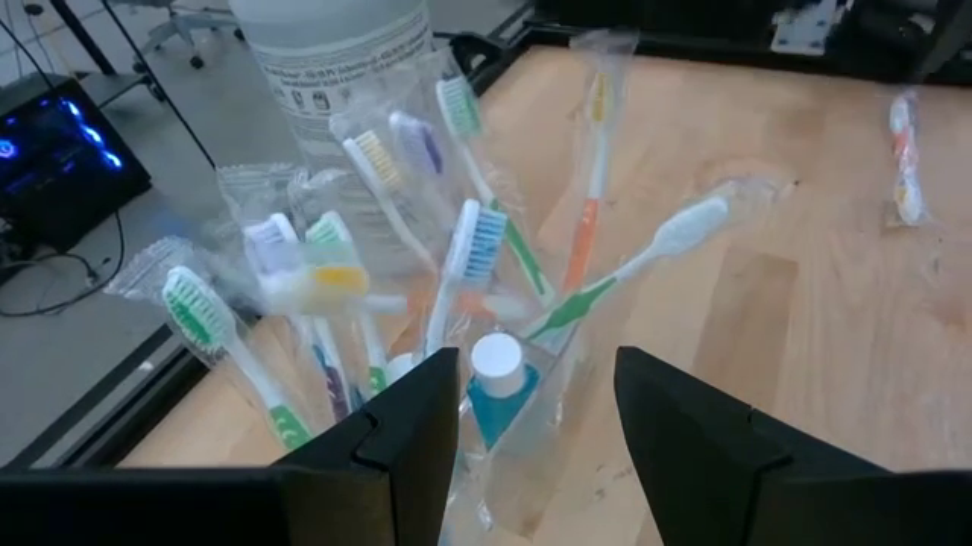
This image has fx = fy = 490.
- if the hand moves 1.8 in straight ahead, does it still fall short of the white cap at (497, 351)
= yes
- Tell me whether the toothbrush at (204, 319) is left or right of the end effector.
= left
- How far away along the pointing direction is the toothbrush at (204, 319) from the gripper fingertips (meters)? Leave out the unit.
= 0.059
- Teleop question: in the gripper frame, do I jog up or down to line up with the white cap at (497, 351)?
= down
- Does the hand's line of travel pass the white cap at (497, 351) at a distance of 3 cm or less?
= no
